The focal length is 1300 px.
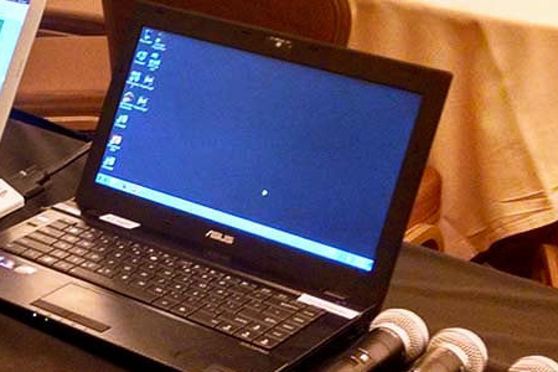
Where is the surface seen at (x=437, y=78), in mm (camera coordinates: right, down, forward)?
(142, -97, 1179)

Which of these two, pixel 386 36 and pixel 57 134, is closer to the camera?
pixel 57 134

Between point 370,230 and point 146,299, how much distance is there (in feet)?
0.70

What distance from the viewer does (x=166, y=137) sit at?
1.30 m

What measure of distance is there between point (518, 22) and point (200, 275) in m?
1.25

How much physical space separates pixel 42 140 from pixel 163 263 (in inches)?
15.8

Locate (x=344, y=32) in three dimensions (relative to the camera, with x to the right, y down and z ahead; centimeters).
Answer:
(10, -23, 194)

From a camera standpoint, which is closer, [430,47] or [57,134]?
[57,134]

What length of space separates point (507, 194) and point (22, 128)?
1.08m

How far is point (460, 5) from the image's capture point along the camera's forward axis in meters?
2.34

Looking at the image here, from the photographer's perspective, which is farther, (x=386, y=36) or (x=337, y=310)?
(x=386, y=36)

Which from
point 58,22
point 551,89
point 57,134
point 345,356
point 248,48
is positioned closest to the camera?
point 345,356

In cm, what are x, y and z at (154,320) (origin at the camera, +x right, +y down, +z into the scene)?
(-11, 12, 112)

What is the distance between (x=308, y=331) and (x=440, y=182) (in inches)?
52.3

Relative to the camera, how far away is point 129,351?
3.52ft

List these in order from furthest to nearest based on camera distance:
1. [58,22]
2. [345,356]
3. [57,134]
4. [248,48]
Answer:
[58,22]
[57,134]
[248,48]
[345,356]

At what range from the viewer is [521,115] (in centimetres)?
235

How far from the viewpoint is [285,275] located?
3.97ft

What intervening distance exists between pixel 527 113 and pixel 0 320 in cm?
141

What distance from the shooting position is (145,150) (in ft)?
4.30

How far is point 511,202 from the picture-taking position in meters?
2.39

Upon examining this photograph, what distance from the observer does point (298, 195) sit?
1.22 meters

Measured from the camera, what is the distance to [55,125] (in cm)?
162
